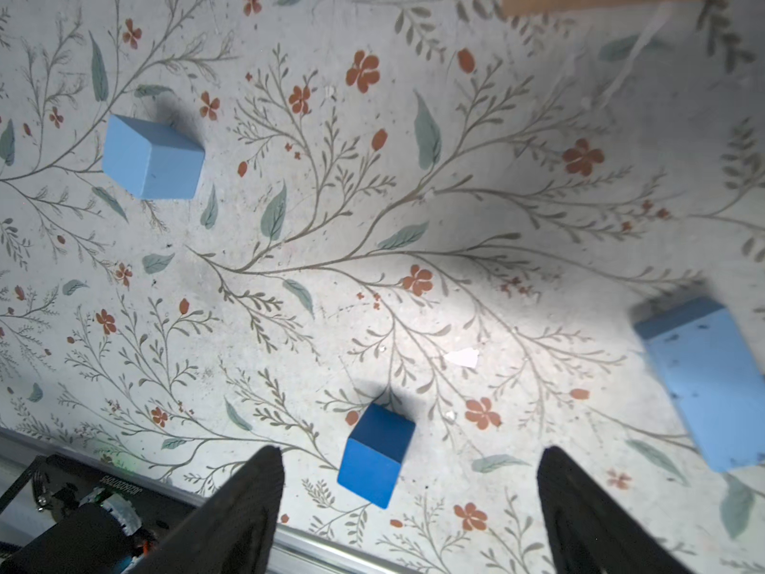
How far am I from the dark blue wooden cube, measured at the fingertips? That's about 0.07 m.
